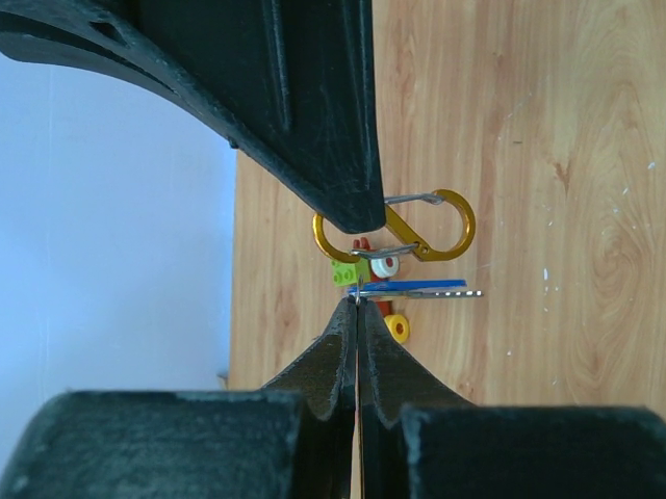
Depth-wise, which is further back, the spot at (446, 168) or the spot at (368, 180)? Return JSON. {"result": "spot at (446, 168)"}
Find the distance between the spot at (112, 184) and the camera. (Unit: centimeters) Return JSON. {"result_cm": 62.0}
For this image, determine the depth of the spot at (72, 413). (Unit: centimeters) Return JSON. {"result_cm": 3.5}
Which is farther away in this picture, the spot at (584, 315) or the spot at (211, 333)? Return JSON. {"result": "spot at (211, 333)"}
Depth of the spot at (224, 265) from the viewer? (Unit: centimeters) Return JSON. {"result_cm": 72.4}
